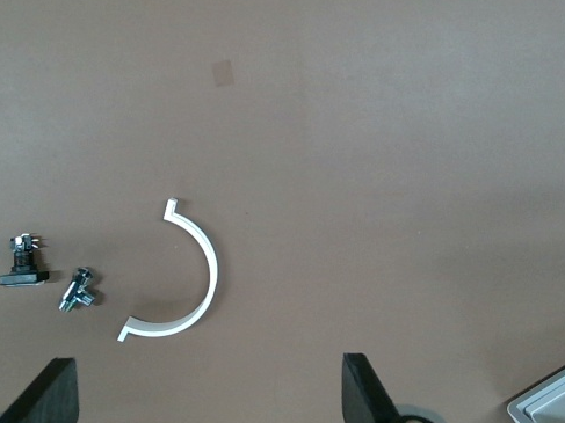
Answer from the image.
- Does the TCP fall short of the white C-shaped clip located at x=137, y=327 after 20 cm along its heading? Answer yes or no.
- Yes.
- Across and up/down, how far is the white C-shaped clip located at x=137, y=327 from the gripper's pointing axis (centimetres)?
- 12.1 cm left, 14.0 cm down.
